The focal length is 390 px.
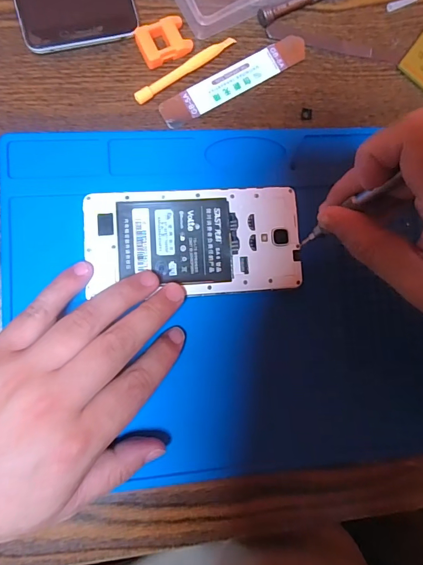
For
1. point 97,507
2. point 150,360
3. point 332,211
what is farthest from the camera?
point 97,507

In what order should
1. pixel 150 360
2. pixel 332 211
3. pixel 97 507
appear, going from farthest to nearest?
pixel 97 507
pixel 150 360
pixel 332 211

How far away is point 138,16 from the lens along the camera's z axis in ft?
0.820

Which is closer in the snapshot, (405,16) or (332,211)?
(332,211)

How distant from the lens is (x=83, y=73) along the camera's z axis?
251mm

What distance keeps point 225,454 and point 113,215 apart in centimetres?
17.0

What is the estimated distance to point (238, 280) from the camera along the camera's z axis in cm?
25.9

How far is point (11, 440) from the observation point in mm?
197

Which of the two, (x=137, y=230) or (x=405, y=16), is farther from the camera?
(x=405, y=16)

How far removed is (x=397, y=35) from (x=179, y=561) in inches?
16.49

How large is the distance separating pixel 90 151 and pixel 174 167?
5.7 cm

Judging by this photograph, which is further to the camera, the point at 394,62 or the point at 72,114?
the point at 394,62

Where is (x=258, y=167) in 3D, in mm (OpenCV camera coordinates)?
(33, -83, 271)

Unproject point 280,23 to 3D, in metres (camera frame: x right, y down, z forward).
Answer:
(0.051, -0.192, 0.272)

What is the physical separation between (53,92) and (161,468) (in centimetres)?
25.3

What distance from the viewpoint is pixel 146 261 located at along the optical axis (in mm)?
253

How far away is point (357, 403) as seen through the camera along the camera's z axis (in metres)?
0.282

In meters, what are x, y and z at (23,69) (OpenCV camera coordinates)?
(-0.127, -0.144, 0.246)

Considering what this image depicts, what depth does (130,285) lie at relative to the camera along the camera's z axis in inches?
9.18

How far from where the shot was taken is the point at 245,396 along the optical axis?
0.273 m

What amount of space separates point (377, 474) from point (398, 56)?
11.96 inches

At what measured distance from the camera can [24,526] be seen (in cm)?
21.1

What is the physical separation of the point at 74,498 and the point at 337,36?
13.79 inches
